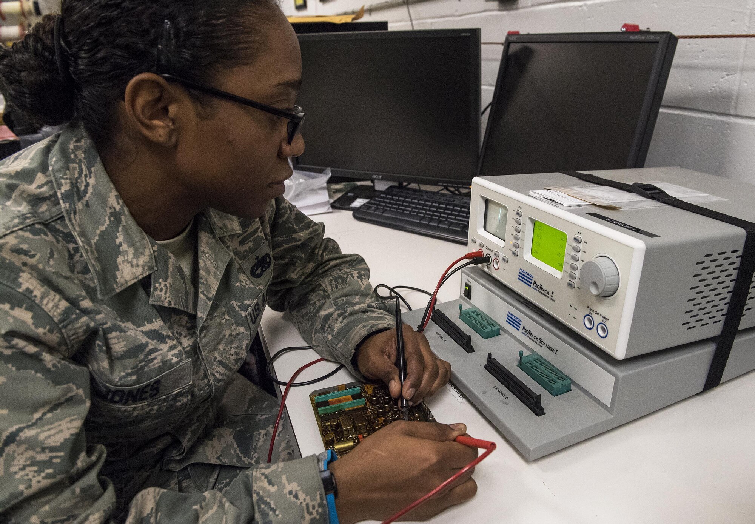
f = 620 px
**how long the black test probe located at (400, 358) in real life
Answer in millimeters.**
143

**Tell me the width of the camouflage sleeve located at (321, 287) in the real world. Answer in millimeters.**
150

**Is the black test probe located at (400, 358) more than 26 millimetres wide, edge to edge?**
no

**Next: overall length of the black eyeglasses located at (207, 90). Answer in millimeters.**
163

**How far does the camera sit from the black keyboard located at (419, 212) (millimeters)?**
1234

**Not the pixel distance, the real one: how far is the computer monitor located at (575, 101) from the black eyeglasses located at (207, 90) (millimeters)?**
630

